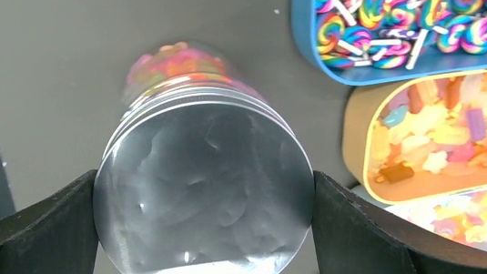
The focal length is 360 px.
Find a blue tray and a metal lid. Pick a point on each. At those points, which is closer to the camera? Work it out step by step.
Blue tray: pixel (433, 62), depth ≈ 24.5 cm
Metal lid: pixel (203, 197), depth ≈ 12.8 cm
Comparison: 12.8 < 24.5
Closer to the camera: metal lid
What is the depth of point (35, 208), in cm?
10.1
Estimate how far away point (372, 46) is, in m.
0.241
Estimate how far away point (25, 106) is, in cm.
23.7
